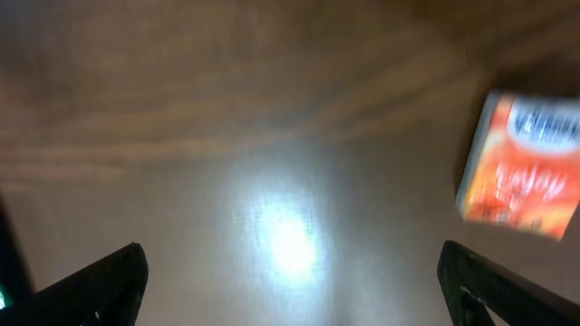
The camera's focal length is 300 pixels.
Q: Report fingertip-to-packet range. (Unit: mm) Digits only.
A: 140
